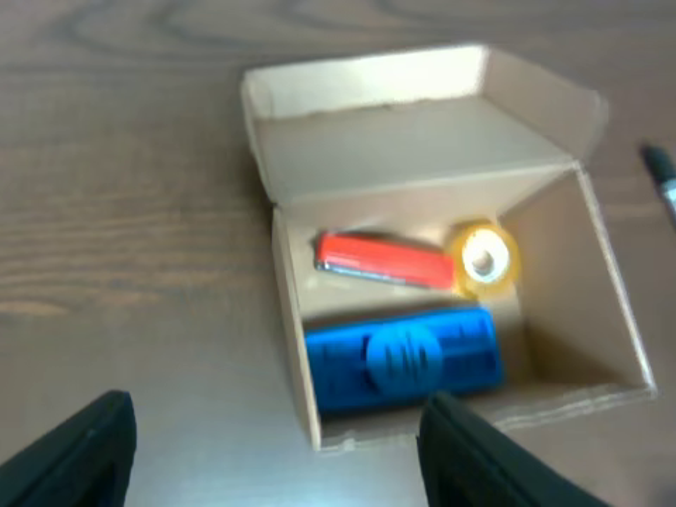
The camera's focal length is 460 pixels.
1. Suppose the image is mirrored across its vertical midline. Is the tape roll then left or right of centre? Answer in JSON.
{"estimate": "left"}
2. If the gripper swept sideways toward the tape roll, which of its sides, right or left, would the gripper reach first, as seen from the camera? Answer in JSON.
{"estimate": "left"}
